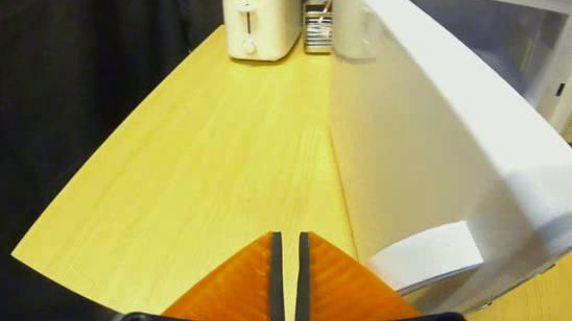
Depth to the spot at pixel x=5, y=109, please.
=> The camera is separated from the spot at pixel x=5, y=109 by 425 mm.
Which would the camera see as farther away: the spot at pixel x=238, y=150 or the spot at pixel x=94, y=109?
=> Out of the spot at pixel x=238, y=150 and the spot at pixel x=94, y=109, the one further from the camera is the spot at pixel x=94, y=109.
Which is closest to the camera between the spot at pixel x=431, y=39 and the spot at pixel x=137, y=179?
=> Measured from the camera, the closer of the spot at pixel x=431, y=39 and the spot at pixel x=137, y=179 is the spot at pixel x=431, y=39.
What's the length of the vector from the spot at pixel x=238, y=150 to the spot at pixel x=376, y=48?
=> The spot at pixel x=376, y=48 lies at a distance from the spot at pixel x=238, y=150 of about 268 mm.
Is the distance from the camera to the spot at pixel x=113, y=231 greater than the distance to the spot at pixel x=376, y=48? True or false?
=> true
